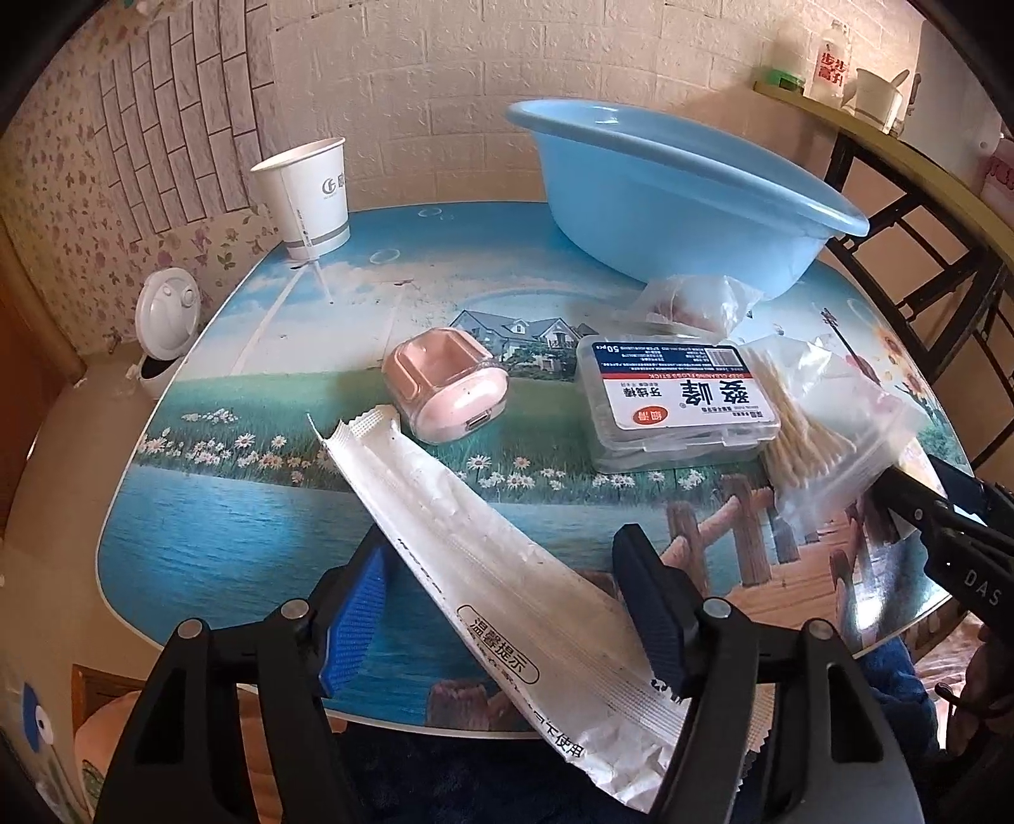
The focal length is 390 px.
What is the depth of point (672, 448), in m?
0.127
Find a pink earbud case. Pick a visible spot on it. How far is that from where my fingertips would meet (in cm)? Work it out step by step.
Where the fingertips would meet: at (505, 531), depth ~ 13.1 cm
Pink earbud case: at (444, 393), depth ~ 13.0 cm
Forward = object depth - fingertip depth = 13.0 - 13.1 = -0.1 cm
Right of the fingertips ~ -2.1 cm
Down from the fingertips ~ -4.7 cm
Total distance = sqrt(forward**2 + right**2 + down**2) = sqrt((-0.1)**2 + (-2.1)**2 + (-4.7)**2) = 5.1 cm
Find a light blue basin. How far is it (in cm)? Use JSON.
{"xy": [666, 210], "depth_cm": 15.7}
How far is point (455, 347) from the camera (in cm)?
14.3
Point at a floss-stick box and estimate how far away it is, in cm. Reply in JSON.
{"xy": [672, 406], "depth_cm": 12.9}
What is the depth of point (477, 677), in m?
0.099
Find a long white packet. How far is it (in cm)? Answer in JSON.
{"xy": [482, 558], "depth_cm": 11.5}
